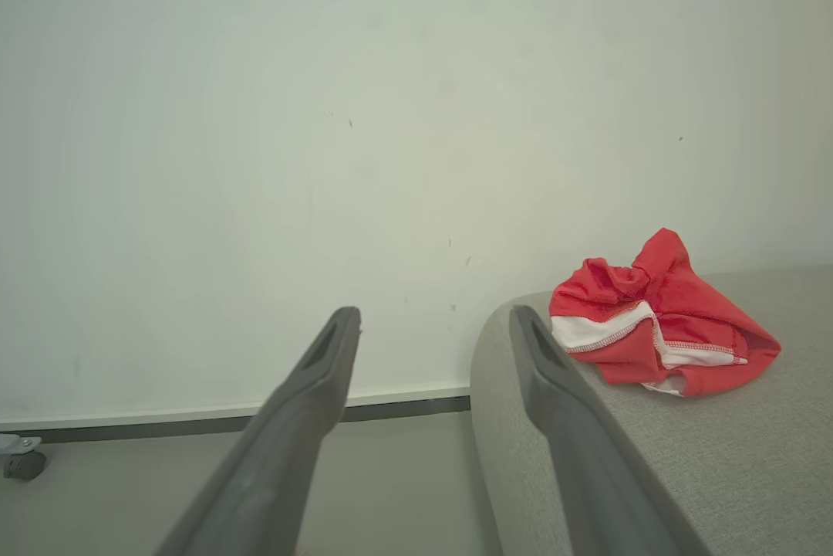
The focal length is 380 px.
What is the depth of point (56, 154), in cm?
59.0
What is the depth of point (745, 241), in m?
0.726
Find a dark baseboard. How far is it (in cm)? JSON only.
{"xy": [445, 404], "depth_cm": 82.3}
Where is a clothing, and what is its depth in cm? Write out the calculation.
Position in the image: (644, 321)
Edges: (590, 259), (714, 392)
Size in the image = sqrt((714 - 590)^2 + (392 - 259)^2) = 182 px
Physical size: about 17.2 cm
Distance = focal length * physical size / size in the image = 380 * 17.2 / 182 = 35.9 cm
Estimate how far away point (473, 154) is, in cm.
63.8
